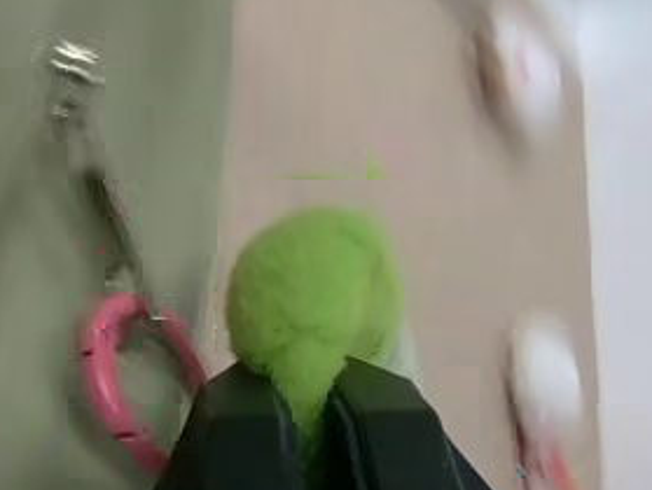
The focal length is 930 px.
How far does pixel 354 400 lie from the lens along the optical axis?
82 millimetres

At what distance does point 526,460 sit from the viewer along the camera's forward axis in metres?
0.521

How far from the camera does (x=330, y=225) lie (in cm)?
9.8

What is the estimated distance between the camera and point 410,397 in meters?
0.084
